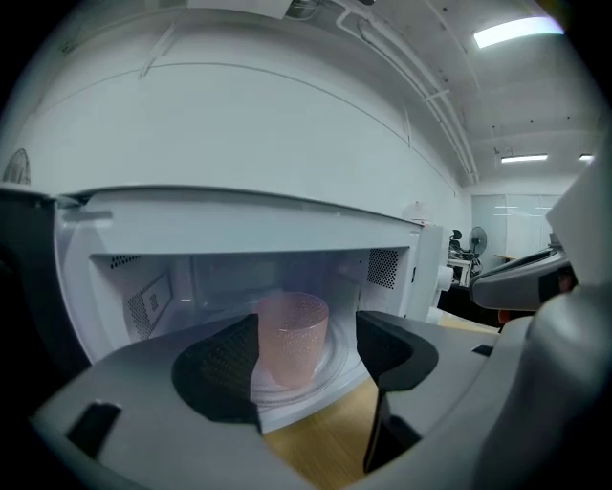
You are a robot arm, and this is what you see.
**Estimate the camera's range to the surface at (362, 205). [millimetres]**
1014 mm.

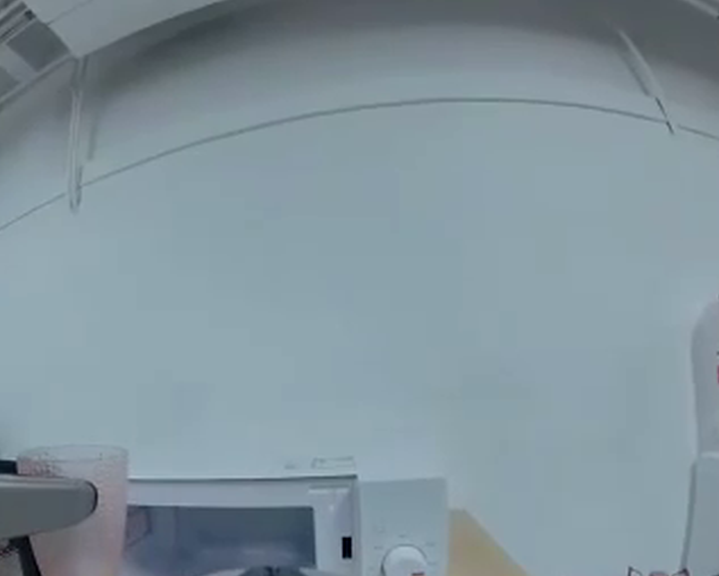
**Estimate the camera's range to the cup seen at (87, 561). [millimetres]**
123 mm.

